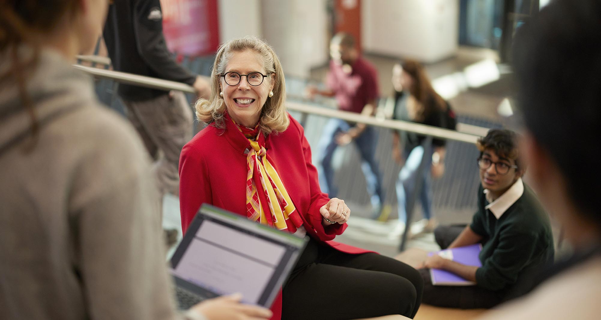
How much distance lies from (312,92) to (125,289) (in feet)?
20.4

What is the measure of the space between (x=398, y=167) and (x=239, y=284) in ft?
18.6

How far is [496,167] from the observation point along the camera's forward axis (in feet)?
8.08

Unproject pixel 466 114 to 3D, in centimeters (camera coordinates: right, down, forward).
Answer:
(258, -70, 860)

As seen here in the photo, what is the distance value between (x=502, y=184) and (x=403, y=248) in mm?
2229

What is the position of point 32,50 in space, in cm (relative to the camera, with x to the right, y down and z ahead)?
(-40, -16, 84)

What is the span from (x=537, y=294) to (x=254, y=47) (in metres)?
1.85

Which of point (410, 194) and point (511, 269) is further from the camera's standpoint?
point (410, 194)

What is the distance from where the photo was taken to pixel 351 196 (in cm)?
696

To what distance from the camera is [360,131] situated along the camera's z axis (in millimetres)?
5879

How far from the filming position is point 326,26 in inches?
478

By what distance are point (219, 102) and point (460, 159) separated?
4.75 m

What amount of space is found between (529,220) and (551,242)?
0.14m

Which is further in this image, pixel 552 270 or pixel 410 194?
pixel 410 194

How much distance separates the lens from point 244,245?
138 cm

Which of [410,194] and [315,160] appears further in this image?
[315,160]

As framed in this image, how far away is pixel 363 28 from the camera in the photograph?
528 inches

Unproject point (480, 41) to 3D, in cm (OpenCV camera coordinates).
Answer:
(414, -273, 1273)

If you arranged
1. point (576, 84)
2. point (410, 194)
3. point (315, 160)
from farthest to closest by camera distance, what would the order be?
point (315, 160), point (410, 194), point (576, 84)

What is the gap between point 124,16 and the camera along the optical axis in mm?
3227

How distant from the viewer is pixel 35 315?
0.89 meters

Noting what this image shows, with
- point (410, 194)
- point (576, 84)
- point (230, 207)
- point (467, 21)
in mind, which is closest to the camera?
point (576, 84)

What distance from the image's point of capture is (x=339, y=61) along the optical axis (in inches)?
242
